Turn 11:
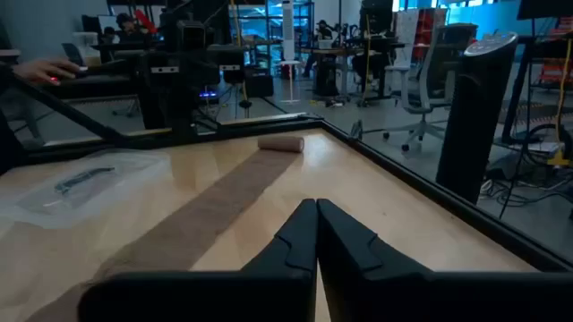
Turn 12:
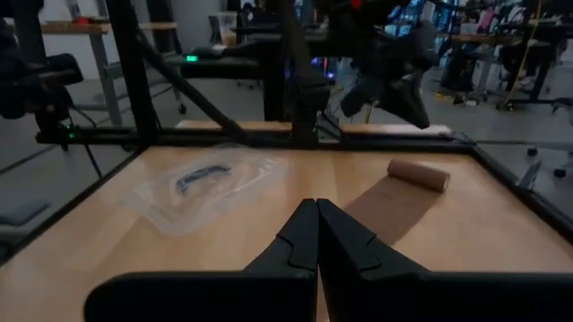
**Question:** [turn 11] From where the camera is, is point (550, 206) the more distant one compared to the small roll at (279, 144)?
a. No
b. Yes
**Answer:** b.

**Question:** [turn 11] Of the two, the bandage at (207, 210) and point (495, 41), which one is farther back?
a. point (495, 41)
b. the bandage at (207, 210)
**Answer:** a.

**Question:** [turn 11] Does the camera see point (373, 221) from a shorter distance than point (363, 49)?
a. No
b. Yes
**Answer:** b.

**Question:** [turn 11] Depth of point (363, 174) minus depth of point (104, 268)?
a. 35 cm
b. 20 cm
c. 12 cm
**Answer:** b.

